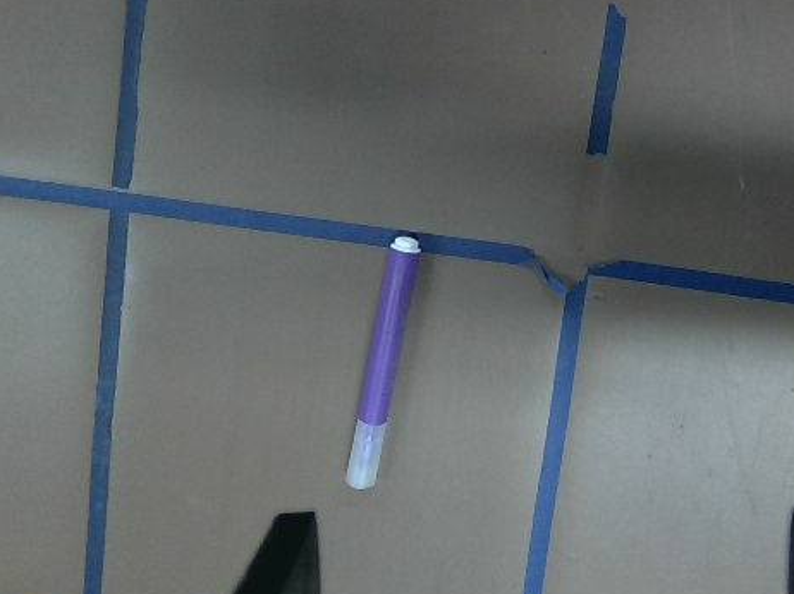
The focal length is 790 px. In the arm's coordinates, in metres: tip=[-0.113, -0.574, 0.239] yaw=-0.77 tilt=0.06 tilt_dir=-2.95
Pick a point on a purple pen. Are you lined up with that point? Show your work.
Purple pen: pixel (401, 268)
Where the gripper would land: (536, 278)
Error right in the image ≈ -0.068 m
Error up in the image ≈ 0.007 m
Image right, in the arm's axes = (cos(yaw), sin(yaw)) = (cos(-0.77), sin(-0.77)) = (0.718, -0.696)
Image up, in the arm's axes = (-sin(yaw), cos(yaw)) = (0.696, 0.718)
Move = error right × image right + error up × image up = -0.068 × (0.718, -0.696) + 0.007 × (0.696, 0.718) = (-0.044, 0.052) m
New position = tip + move = (-0.113, -0.574) + (-0.044, 0.052) = (-0.157, -0.522) m
Length of the move = √((-0.044)² + 0.052²) = 0.068 m
Lined up (within 0.02 m)? 0.068 ≥ 0.02, so no
